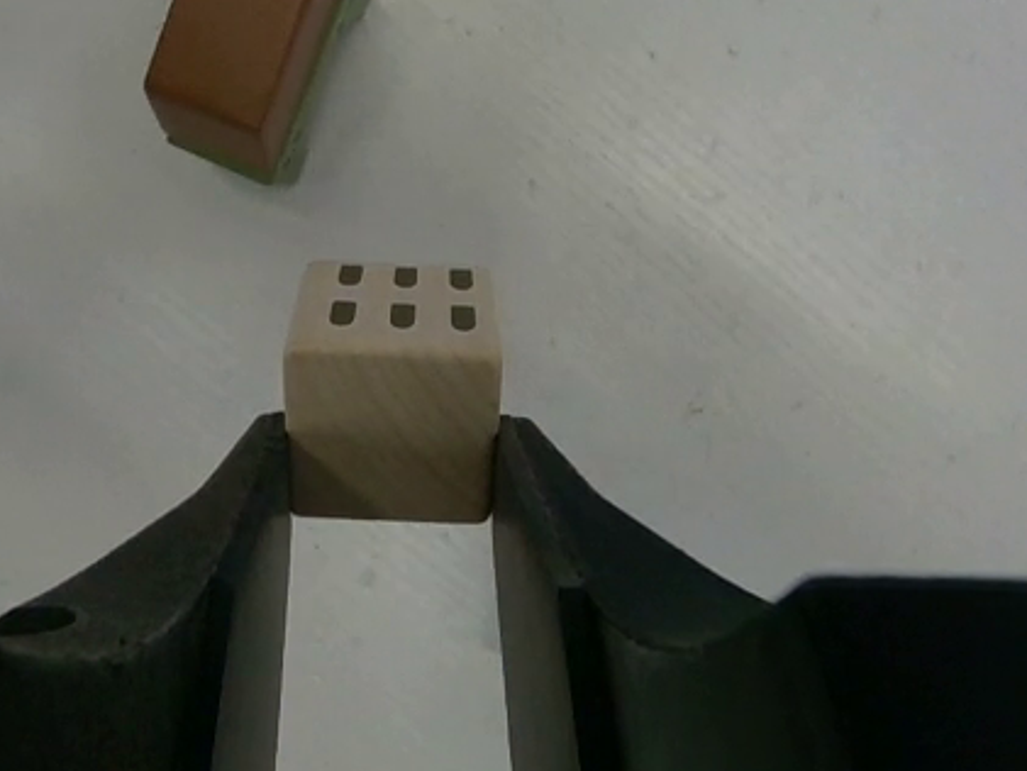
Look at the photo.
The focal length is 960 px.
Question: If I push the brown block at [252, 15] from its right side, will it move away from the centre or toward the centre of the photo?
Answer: Away from the centre.

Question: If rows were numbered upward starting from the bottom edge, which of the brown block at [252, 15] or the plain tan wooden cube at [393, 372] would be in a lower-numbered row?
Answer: The plain tan wooden cube.

